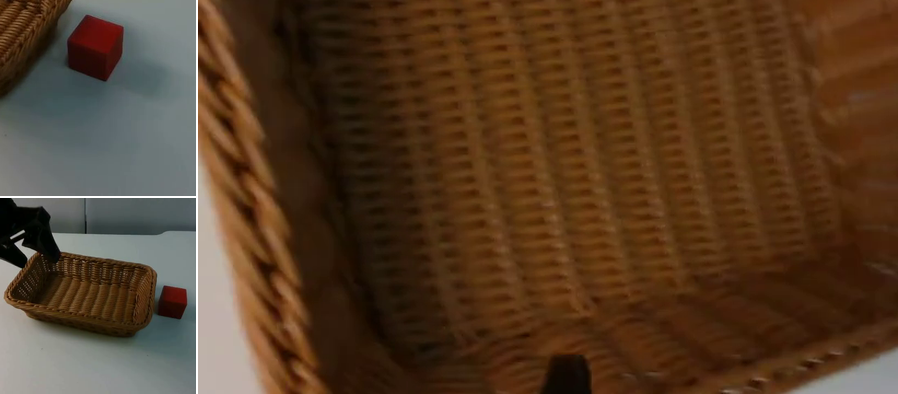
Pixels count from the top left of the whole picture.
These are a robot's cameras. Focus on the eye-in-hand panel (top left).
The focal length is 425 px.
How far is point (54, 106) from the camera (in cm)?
48.1
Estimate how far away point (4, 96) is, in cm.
48.9
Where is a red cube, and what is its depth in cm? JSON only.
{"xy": [95, 46], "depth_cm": 47.6}
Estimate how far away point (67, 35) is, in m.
0.558
